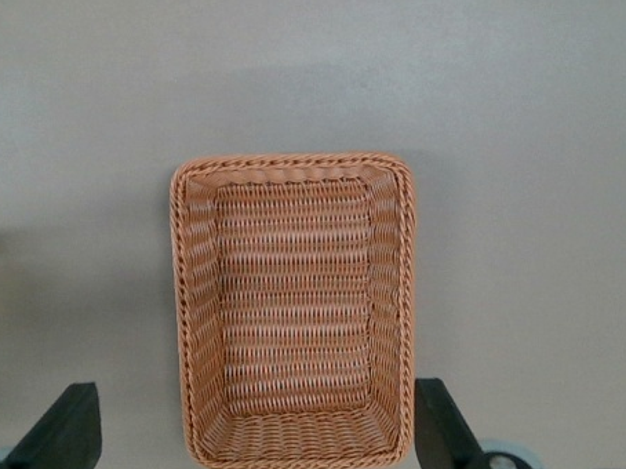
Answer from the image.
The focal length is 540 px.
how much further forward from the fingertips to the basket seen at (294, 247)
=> Approx. 43.3 centimetres.
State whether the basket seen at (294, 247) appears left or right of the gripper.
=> Looks like right.
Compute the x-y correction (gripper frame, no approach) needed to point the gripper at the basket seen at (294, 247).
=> Go 1.6 centimetres right and 4.9 centimetres down.
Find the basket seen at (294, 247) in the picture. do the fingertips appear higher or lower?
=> In the picture, the fingertips appear lower than the basket seen at (294, 247).
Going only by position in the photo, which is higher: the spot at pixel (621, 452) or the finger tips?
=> The finger tips are higher in the photo.
